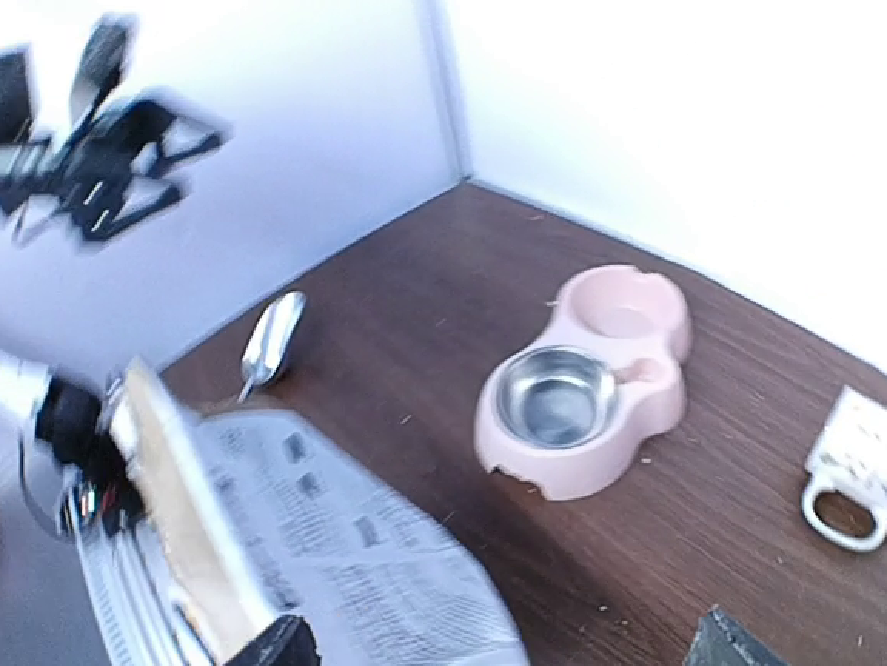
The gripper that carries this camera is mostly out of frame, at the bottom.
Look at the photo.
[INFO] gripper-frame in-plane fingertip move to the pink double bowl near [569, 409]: 0.073 meters to the right, 0.159 meters down
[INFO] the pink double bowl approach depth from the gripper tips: 0.394 meters
